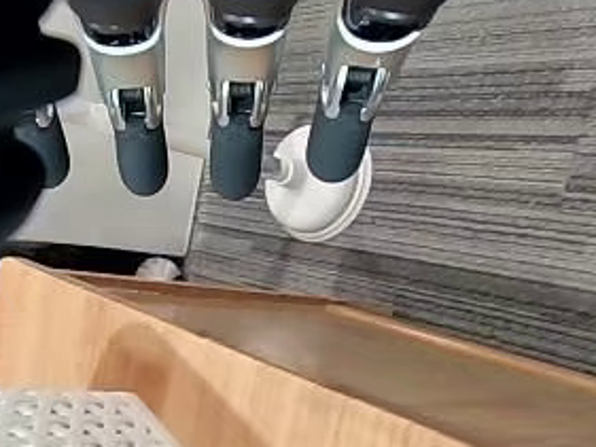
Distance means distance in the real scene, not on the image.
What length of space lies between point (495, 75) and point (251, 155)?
59.7cm

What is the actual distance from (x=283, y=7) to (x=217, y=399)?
0.164 metres

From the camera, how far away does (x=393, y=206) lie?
30.59 inches

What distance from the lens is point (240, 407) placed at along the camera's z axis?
25.1 centimetres

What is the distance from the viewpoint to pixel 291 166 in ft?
2.547

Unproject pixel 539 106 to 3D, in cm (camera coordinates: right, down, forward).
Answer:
(21.4, -10.0, 69.6)

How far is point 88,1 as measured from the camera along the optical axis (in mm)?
98

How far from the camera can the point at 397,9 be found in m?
0.124

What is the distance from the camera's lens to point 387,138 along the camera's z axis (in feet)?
2.616

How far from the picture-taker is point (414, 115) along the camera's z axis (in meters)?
0.779

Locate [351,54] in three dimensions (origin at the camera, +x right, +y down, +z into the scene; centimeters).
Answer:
(1.0, -3.5, 15.6)

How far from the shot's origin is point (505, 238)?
27.27 inches

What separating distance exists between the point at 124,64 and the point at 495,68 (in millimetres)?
633

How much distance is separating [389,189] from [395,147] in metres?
0.045

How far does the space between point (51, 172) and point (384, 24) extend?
7.2cm

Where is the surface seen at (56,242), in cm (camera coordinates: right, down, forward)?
(-28.2, 1.8, 76.3)

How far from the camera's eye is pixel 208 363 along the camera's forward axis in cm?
26.8

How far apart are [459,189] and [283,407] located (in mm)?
528
